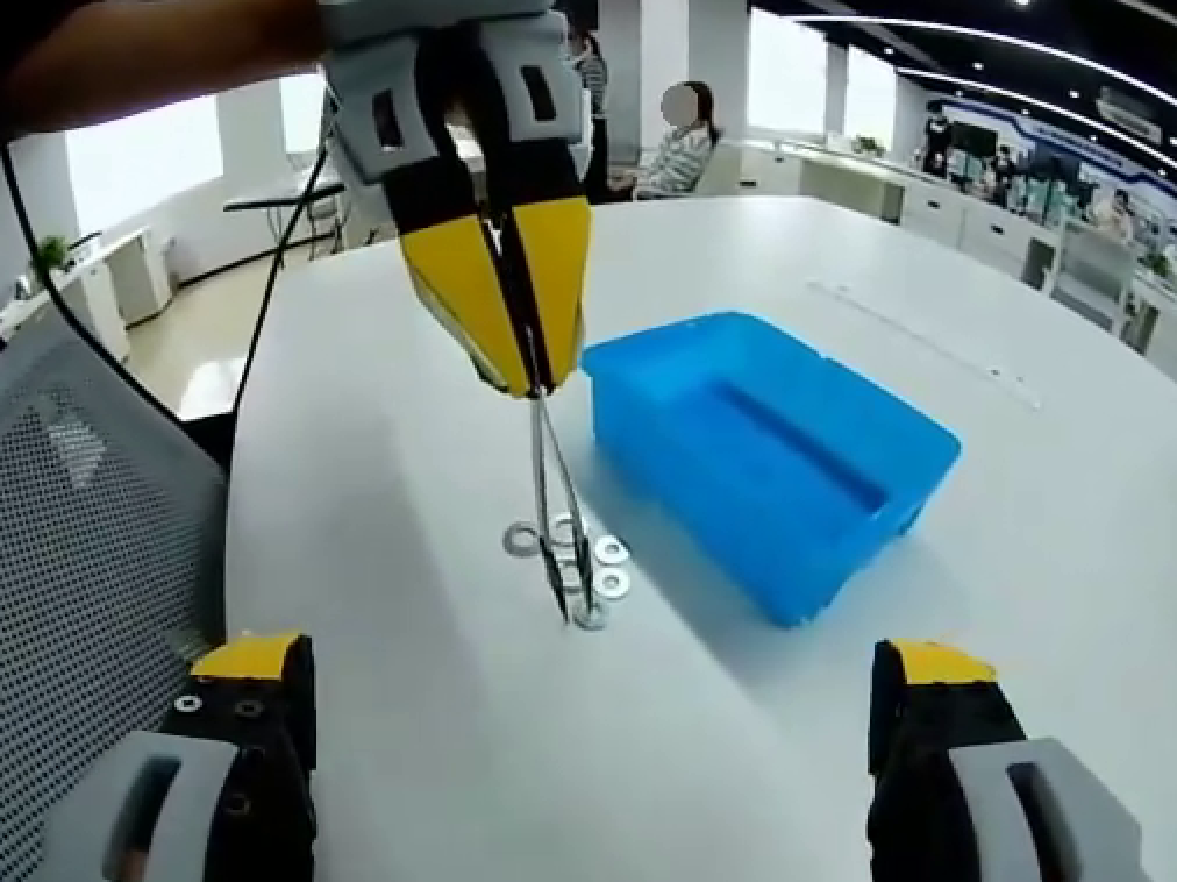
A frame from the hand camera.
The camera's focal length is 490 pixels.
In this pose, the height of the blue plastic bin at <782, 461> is 2.0 in.
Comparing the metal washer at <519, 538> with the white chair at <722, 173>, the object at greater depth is the white chair.
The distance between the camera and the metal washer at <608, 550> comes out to 8.4 in.
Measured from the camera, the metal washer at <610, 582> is 7.9 in away.
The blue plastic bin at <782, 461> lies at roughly 10.2 in from the camera.
